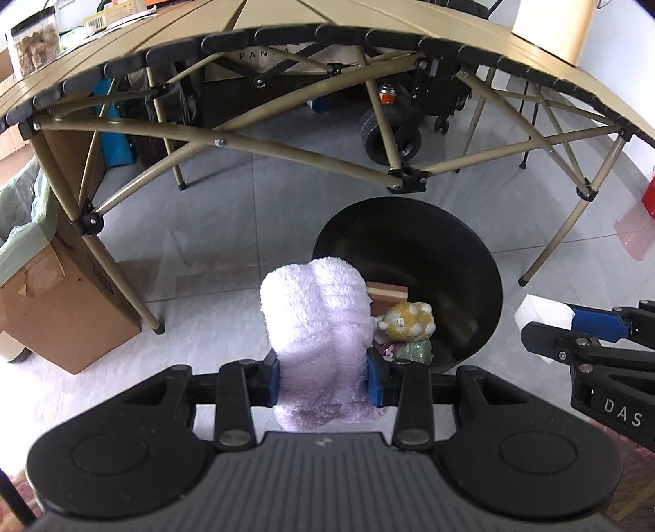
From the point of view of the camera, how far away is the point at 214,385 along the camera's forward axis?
8.9 cm

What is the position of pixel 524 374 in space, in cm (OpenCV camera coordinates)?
(41.7, 21.2, 51.8)

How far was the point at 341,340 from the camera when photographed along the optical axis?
12.9 cm

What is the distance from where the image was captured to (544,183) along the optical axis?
36.08 inches

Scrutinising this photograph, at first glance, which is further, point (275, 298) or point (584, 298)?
point (584, 298)

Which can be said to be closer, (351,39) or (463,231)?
(351,39)

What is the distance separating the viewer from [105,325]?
1.453ft

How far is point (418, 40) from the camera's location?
13.3 cm

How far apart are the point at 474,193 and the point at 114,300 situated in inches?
37.17

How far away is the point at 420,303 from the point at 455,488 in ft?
1.43

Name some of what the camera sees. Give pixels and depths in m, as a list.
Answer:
- grey tiled floor (229, 229): 0.687 m
- fluffy pale-lilac cloth (317, 323): 0.132 m

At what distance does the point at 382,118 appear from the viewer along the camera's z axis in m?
0.36

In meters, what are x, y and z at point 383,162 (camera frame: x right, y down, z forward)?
(0.166, -0.321, 0.833)

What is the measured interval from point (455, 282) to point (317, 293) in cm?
32.0

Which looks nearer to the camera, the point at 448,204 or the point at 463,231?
the point at 463,231

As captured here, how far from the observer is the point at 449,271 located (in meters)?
0.41

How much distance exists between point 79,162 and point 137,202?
24.4cm

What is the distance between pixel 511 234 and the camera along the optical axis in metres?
0.74
